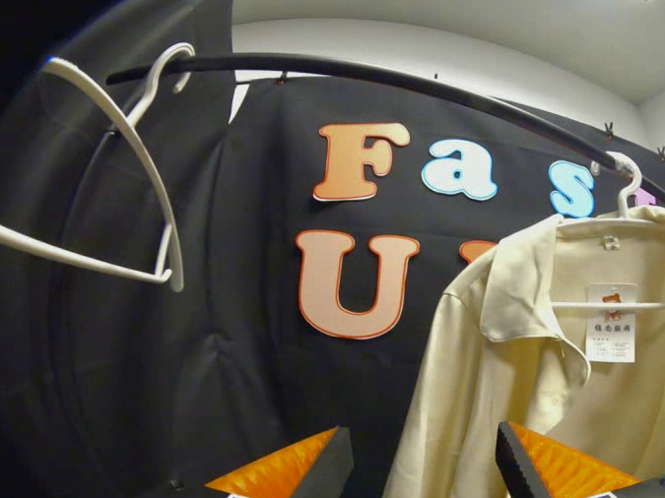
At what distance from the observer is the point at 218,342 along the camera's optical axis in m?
0.836

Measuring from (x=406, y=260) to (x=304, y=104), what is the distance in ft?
2.567

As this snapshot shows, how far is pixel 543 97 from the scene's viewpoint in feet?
5.909

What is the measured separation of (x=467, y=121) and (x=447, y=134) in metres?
0.127

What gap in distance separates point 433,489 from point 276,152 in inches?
41.18

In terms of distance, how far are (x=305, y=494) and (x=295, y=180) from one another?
91.1 cm

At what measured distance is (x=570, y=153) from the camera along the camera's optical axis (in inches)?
34.79

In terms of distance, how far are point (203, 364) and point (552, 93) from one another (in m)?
2.918

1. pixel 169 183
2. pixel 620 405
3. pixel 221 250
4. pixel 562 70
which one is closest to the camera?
pixel 620 405

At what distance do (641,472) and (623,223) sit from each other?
0.297m

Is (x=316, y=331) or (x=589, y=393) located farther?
(x=316, y=331)

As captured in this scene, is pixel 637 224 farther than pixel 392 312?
No

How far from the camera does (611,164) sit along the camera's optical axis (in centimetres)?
23.0

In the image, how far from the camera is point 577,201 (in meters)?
0.796

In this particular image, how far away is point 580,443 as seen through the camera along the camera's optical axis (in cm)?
18.5

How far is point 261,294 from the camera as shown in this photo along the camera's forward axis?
0.894 meters

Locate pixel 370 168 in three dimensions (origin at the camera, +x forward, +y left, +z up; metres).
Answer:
(0.916, -0.103, 0.274)

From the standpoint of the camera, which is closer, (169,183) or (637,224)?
(637,224)

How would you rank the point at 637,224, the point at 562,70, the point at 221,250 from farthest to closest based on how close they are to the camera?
the point at 562,70 → the point at 221,250 → the point at 637,224

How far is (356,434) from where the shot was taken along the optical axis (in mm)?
794

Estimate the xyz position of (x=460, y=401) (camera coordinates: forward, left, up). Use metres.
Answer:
(0.259, -0.120, -0.172)

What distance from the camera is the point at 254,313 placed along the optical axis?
880 millimetres

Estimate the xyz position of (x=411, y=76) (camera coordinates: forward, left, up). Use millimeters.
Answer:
(212, -49, 158)
